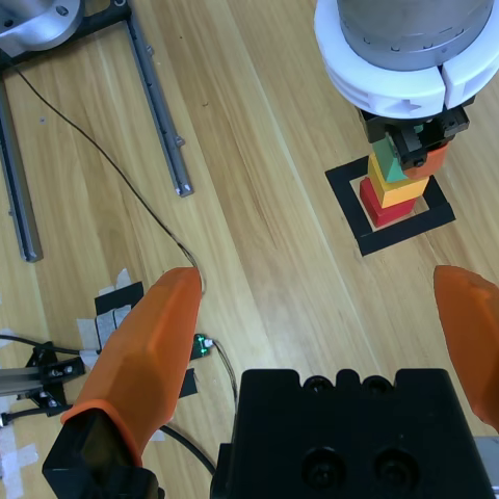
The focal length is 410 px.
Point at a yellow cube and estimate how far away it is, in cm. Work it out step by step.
Pixel: (392, 192)
Endpoints: (368, 176), (415, 197)
Apparent size = sqrt((415 - 368)^2 + (197 - 176)^2) = 51 px
Actual size ≈ 4.6 cm
Depth = focal length * actual size / apparent size = 410 * 4.6 / 51 = 37.0 cm
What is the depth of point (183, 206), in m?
0.452
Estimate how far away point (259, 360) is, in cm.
40.6
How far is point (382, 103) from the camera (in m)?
0.185
